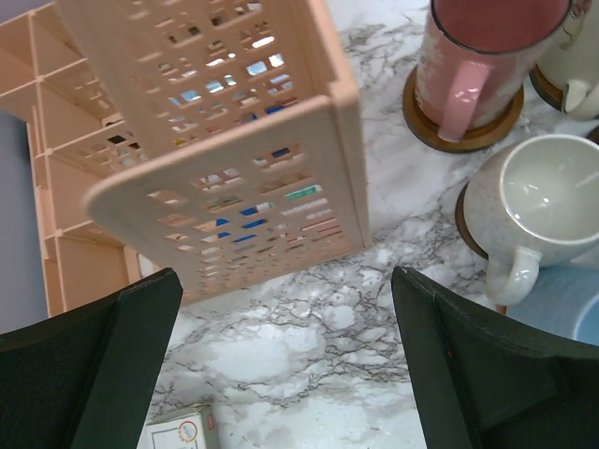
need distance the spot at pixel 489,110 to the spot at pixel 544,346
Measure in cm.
That's roughly 28.8 cm.

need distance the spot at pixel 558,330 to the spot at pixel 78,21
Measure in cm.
That's roughly 30.3 cm.

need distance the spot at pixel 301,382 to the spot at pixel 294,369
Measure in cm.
That's roughly 1.3 cm.

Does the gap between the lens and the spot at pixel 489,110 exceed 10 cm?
yes

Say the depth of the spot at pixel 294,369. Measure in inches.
Approximately 13.6 in.

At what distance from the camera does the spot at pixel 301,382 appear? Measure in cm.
34.1 cm from the camera.

